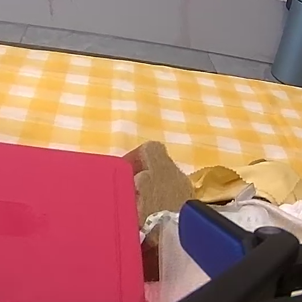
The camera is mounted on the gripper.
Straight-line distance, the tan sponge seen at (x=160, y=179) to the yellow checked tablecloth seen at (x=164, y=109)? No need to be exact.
0.21 m

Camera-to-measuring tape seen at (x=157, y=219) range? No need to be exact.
0.28 m

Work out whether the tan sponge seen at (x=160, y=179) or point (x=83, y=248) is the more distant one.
the tan sponge seen at (x=160, y=179)

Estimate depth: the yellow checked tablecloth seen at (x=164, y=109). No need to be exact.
0.54 m

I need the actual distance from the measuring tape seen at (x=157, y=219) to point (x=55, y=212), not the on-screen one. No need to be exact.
0.10 m

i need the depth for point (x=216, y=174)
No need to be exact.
0.39 m

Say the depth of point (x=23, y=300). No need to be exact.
0.16 m

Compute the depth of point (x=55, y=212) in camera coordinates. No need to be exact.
0.20 m

